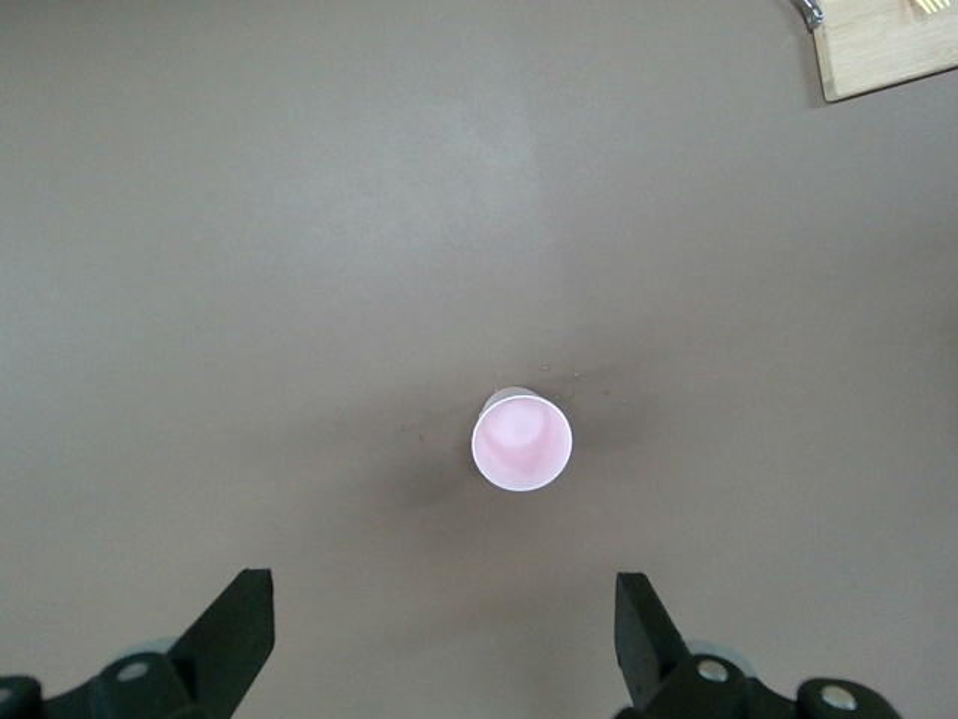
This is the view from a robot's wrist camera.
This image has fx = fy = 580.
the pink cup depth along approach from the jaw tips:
357 mm.
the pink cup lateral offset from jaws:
Right 42 mm.
